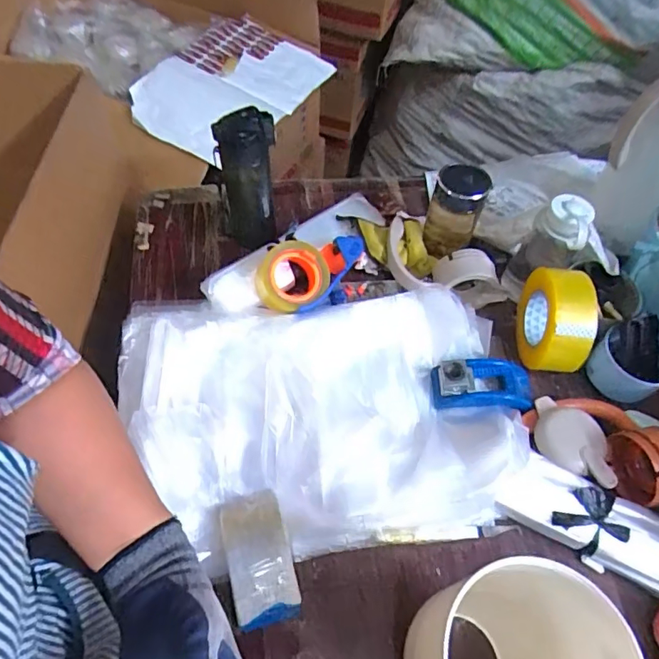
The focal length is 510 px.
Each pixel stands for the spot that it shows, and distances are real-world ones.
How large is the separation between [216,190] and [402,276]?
30.8 centimetres

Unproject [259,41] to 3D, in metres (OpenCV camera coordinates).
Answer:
(-0.119, -0.494, 0.867)

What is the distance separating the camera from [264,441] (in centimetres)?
58.1

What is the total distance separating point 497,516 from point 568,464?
0.348 feet

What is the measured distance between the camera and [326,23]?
89.6cm

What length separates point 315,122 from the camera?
3.370 feet

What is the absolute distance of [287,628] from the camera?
1.716 feet

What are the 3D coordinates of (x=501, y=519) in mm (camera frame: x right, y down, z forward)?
(200, 221, 589)

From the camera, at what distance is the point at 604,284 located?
2.293ft

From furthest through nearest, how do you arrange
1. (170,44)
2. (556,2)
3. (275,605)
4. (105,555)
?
(556,2)
(170,44)
(275,605)
(105,555)

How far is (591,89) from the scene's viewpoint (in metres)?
1.108

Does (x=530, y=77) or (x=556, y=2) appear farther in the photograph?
(x=530, y=77)

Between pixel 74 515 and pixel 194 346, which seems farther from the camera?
pixel 194 346

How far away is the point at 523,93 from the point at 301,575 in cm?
105.7

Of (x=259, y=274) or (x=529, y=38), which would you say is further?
(x=529, y=38)

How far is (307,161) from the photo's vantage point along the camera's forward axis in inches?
44.52

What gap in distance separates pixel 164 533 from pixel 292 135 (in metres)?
0.839

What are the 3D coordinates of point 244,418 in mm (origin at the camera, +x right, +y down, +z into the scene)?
(-99, 103, 590)

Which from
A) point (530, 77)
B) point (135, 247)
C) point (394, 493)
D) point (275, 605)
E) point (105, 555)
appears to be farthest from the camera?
point (530, 77)

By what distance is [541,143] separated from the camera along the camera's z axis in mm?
1152

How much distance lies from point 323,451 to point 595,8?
1073 millimetres

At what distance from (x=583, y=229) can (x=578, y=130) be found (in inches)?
25.66

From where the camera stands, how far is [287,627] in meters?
0.524
